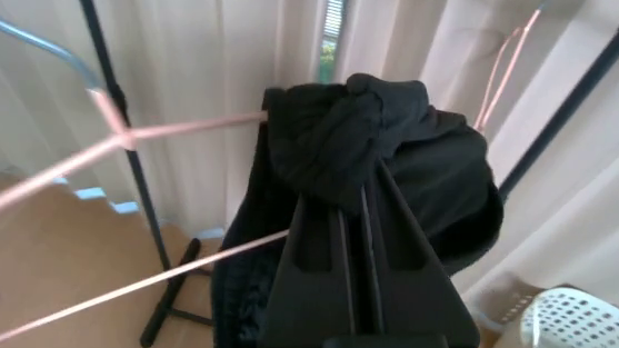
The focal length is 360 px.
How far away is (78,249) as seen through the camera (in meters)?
1.337

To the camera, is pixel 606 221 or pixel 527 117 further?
pixel 606 221

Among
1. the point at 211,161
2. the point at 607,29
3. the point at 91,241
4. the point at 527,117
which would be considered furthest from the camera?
the point at 91,241

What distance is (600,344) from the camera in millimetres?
1125

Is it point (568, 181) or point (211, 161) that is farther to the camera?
point (211, 161)

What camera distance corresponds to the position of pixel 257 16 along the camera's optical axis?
28.83 inches

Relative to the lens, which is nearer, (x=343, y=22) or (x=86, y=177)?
(x=343, y=22)

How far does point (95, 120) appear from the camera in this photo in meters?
1.089

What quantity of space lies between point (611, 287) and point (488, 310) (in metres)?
0.385

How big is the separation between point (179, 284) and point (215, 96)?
0.750 metres

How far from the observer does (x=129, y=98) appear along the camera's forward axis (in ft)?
3.217

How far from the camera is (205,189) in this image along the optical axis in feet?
3.999

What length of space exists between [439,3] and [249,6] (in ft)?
1.202

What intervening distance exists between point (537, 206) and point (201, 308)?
1092 mm

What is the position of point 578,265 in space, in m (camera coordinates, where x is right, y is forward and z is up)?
(0.736, 0.949, -0.250)

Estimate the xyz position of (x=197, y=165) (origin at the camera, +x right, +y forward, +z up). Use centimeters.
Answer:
(-35.2, 113.0, 2.7)

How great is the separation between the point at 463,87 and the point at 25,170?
1.661 metres

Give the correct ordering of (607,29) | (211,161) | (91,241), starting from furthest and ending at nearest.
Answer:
(91,241), (211,161), (607,29)

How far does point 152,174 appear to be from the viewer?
1.224 meters

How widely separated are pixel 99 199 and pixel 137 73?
818mm

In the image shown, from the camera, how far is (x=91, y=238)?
1378mm

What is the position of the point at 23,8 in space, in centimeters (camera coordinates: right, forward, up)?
(-70.3, 88.4, 40.8)

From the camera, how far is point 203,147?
1.066m
